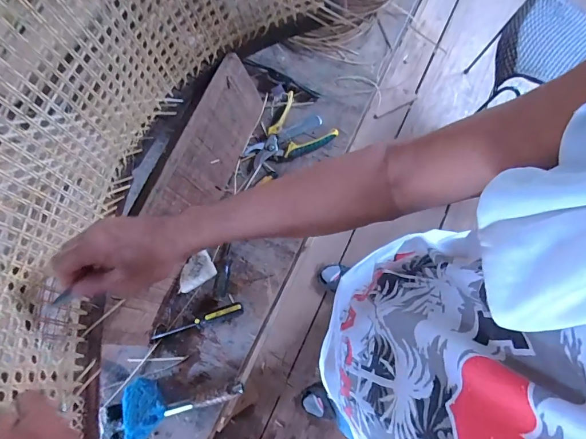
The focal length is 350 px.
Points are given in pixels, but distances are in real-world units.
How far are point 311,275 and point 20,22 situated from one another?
1.129 m

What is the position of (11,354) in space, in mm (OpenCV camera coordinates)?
(-278, 134, 350)

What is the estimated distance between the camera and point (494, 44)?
1.463m

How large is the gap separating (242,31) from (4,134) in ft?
1.307

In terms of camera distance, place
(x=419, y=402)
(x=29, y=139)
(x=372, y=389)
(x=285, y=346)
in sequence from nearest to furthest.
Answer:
1. (x=419, y=402)
2. (x=372, y=389)
3. (x=29, y=139)
4. (x=285, y=346)

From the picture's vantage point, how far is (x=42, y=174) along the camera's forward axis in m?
0.413

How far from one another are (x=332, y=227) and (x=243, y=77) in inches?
16.22

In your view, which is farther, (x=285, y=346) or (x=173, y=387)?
(x=285, y=346)

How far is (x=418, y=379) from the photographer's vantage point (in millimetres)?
279

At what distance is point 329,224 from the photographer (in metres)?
0.376

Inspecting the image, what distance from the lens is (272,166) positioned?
0.717 meters

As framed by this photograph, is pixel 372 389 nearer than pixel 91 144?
Yes

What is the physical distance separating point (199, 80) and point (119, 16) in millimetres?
180

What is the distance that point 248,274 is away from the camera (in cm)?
66.1

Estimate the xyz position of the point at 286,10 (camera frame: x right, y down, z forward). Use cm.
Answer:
(-1.1, -35.3, 59.4)

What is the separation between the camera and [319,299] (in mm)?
1348

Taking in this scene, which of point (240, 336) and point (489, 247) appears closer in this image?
point (489, 247)

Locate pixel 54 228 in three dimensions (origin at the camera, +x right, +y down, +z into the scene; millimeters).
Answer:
(-288, 11, 426)

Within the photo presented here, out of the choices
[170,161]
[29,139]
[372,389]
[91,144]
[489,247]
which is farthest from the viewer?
[170,161]

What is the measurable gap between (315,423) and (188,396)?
776mm

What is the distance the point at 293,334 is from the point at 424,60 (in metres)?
1.261

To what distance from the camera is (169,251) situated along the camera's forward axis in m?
0.350

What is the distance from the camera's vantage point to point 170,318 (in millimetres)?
642
